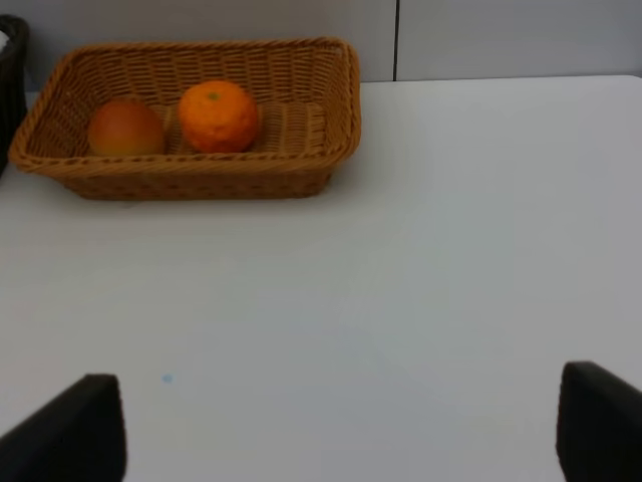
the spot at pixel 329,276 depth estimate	495 mm.
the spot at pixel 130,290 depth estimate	493 mm.
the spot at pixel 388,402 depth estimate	416 mm.
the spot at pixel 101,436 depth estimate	109 mm.
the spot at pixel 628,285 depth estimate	476 mm.
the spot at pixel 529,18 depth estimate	637 mm.
